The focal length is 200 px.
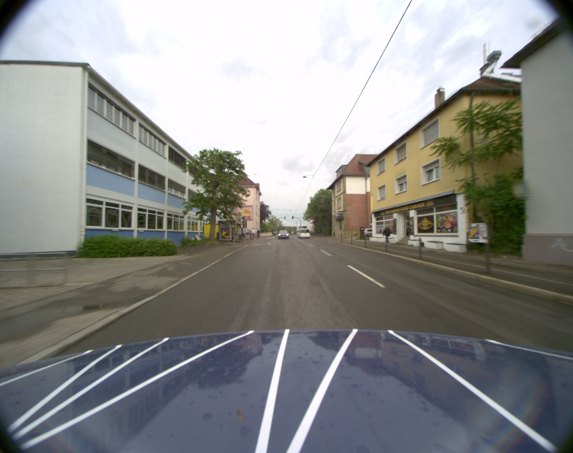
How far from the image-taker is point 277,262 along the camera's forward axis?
32.4 ft

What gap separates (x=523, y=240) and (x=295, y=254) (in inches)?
416

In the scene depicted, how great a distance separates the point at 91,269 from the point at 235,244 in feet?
40.8

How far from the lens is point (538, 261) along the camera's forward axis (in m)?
8.36

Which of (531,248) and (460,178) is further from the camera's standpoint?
(460,178)

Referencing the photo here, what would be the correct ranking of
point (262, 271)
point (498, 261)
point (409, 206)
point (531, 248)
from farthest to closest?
point (409, 206) → point (498, 261) → point (531, 248) → point (262, 271)

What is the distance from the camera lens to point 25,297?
5.20 meters

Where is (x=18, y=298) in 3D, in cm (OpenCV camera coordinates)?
(-684, 178, 511)

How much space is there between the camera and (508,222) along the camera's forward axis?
9462 millimetres

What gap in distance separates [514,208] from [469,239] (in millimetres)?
2790

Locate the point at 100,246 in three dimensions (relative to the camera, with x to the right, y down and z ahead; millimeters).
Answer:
(-10172, 971, 10961)

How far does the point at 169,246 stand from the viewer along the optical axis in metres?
11.3

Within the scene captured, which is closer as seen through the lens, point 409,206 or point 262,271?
point 262,271

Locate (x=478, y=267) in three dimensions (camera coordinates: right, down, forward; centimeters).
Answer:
(768, 155, 809)

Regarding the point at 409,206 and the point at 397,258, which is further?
the point at 409,206

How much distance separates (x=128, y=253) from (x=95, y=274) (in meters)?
3.92

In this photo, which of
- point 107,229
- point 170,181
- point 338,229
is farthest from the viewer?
point 338,229

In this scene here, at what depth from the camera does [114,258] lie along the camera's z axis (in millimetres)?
10978

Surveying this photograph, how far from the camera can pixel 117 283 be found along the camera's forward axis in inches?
245

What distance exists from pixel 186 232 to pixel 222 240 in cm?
437

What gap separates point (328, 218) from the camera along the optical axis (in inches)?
1829

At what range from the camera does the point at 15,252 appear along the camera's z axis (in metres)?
10.9

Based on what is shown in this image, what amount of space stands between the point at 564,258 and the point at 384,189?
48.4 feet
